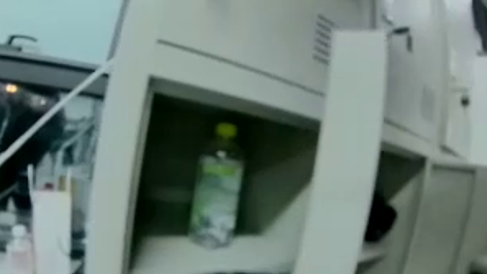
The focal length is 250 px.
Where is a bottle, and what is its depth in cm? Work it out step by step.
Pixel: (213, 184)
Edge pixels: (196, 181), (241, 188)
Apparent span = sqrt((241 - 196)^2 + (188 - 181)^2) = 46 px
True span ≈ 6.8 cm
Distance = focal length * true span / apparent span = 250 * 6.8 / 46 = 37.0 cm
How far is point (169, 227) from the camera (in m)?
0.402
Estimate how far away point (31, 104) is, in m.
0.715
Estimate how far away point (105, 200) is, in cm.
18.5
